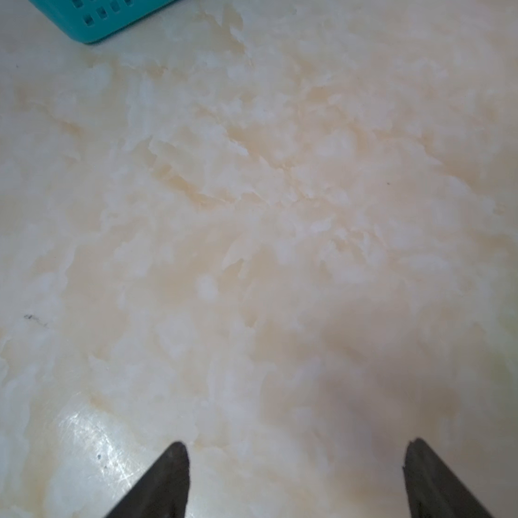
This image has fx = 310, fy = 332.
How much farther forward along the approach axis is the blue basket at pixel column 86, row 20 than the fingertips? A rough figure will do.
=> Close to 22 cm.
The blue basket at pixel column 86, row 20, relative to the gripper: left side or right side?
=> From what I can see, left.
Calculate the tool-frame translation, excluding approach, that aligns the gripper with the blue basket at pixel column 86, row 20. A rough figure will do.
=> Go 15 cm left and 14 cm up.
